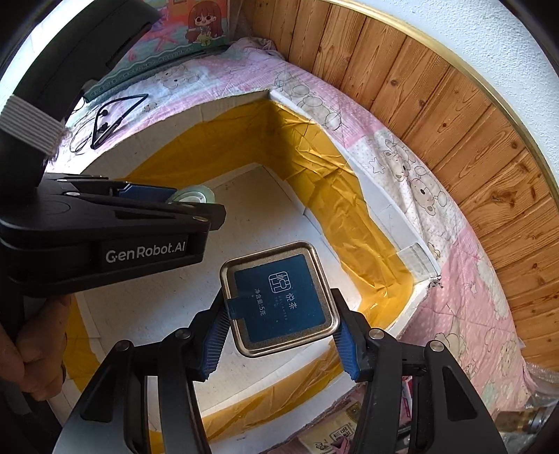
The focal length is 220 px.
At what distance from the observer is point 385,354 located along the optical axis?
0.199ft

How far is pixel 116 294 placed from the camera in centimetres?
18.9

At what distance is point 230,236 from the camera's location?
0.236 metres

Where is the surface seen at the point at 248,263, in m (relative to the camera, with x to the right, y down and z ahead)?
(-0.015, 0.012, 0.099)

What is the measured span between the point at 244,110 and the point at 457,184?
1.310 feet

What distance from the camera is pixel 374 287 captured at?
195 mm

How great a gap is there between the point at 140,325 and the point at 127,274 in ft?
0.613

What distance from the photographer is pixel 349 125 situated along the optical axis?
1.107 feet

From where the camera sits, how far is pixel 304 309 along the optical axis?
0.088m

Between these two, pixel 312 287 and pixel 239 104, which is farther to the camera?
pixel 239 104

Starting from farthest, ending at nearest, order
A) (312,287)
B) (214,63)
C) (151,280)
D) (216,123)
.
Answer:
1. (214,63)
2. (151,280)
3. (216,123)
4. (312,287)

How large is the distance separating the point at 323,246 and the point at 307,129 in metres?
0.132

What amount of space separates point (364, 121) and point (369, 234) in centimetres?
29.8

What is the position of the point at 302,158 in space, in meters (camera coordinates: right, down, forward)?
(0.022, -0.076, 0.200)

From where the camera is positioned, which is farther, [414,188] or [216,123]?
[414,188]

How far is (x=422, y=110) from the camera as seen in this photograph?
10.99 inches

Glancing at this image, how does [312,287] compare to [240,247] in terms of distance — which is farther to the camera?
[240,247]

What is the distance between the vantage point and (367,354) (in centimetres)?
6.6

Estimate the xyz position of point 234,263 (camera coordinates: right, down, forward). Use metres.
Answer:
(-0.021, 0.013, 0.099)

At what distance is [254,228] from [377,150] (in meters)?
0.260

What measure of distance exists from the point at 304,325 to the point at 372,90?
456 millimetres

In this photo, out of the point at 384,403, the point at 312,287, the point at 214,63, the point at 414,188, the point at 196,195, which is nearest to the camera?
the point at 384,403

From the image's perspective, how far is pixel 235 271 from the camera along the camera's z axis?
9.7 centimetres
